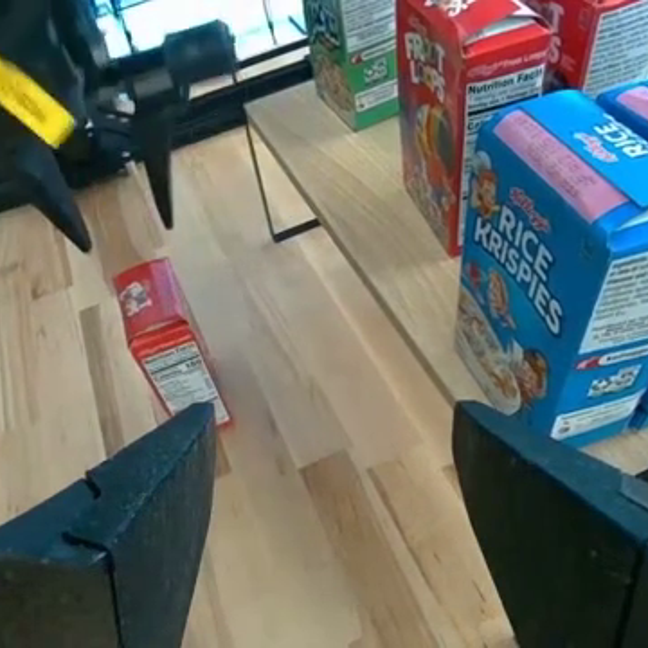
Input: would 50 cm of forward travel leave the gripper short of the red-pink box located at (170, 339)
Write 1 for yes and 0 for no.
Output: 0
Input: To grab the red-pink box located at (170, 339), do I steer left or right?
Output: left
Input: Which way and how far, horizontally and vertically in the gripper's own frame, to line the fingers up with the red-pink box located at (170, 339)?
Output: 8.5 cm left; 8.3 cm down
